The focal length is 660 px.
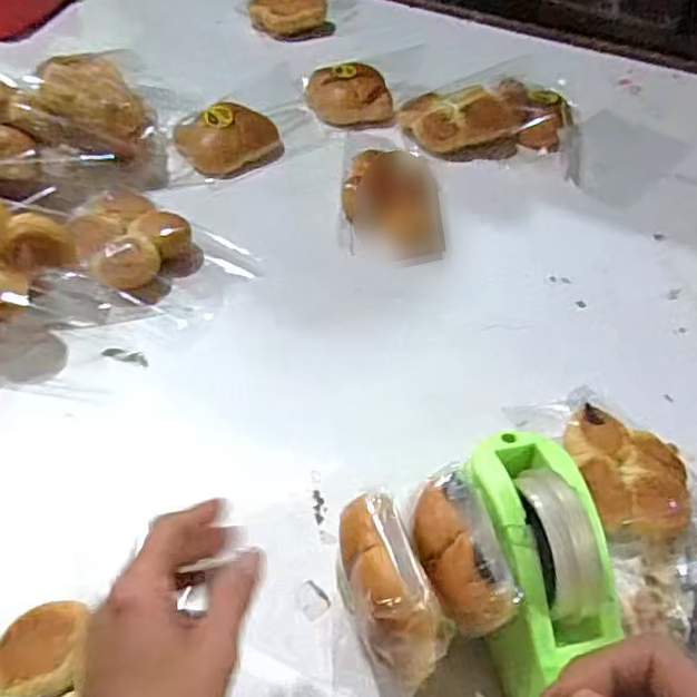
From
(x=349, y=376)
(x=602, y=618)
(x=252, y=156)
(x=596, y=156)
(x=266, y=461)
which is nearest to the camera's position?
(x=602, y=618)

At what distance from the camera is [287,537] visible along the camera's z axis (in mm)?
520

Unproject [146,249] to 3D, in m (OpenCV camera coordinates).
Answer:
(-0.204, -0.099, 0.667)

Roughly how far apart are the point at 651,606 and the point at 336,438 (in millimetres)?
285

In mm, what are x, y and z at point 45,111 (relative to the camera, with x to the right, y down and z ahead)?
(-341, -266, 744)

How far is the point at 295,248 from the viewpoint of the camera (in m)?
0.732

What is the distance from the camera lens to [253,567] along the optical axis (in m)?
0.349

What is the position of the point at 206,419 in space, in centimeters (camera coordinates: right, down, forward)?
(-12.8, 6.4, 59.5)

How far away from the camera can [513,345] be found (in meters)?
0.685

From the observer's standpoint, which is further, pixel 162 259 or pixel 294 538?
pixel 162 259

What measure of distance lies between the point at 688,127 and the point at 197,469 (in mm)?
888

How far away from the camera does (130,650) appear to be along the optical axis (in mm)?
291

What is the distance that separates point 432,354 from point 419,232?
16.8 cm

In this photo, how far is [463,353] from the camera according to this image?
67.6 centimetres

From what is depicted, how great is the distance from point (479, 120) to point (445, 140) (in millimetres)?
58

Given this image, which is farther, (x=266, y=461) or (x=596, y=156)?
(x=596, y=156)

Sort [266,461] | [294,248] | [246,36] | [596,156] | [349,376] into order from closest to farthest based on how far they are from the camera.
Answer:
1. [266,461]
2. [349,376]
3. [294,248]
4. [596,156]
5. [246,36]

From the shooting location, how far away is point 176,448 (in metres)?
0.575

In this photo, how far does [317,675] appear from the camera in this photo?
0.461 m

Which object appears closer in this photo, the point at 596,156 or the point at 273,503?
the point at 273,503

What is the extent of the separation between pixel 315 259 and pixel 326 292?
1.75 inches

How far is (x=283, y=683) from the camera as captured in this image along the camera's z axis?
0.457m

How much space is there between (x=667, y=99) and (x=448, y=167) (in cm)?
44.4
